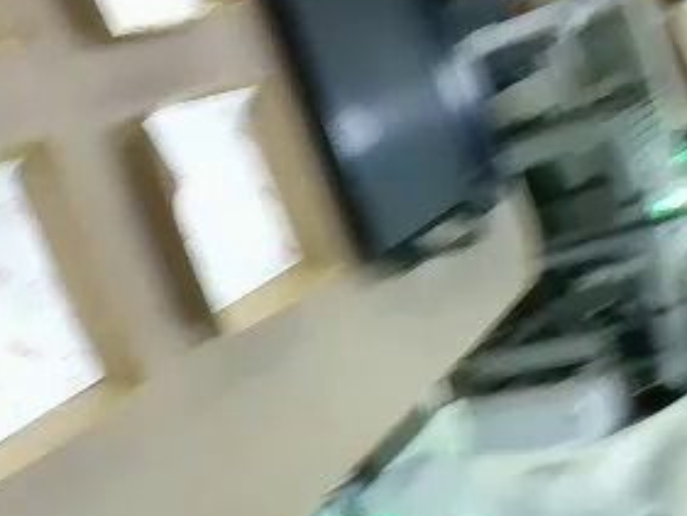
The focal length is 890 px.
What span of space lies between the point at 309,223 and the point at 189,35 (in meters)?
0.161

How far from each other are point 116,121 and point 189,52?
0.101 meters

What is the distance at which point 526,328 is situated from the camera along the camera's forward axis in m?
2.630

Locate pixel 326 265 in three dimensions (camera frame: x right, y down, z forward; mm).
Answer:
(-12, 5, 647)

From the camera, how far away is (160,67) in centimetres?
58.7

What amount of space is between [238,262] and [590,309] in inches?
82.37

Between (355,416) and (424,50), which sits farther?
(424,50)

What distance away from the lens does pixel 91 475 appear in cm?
46.0

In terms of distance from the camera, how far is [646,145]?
7.945 feet

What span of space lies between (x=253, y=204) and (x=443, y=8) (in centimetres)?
40.6

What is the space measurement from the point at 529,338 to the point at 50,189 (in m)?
2.293

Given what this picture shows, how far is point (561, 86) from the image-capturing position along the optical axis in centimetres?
257.6

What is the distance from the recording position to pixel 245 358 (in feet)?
1.934

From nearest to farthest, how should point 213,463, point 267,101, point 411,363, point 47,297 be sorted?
1. point 47,297
2. point 213,463
3. point 267,101
4. point 411,363

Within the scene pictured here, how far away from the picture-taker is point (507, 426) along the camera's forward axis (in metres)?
2.387

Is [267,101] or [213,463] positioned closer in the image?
[213,463]

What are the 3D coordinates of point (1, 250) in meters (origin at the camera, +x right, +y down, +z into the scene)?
(-0.177, -0.007, 0.438)

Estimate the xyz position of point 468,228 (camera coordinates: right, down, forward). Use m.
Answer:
(0.118, -0.029, 0.838)

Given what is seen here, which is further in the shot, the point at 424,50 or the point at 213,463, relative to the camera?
the point at 424,50

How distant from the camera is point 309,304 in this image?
0.659 meters

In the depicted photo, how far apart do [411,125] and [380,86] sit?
0.171 ft

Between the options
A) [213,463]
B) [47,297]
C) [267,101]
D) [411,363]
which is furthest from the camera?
[411,363]

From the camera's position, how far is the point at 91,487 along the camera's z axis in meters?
0.458
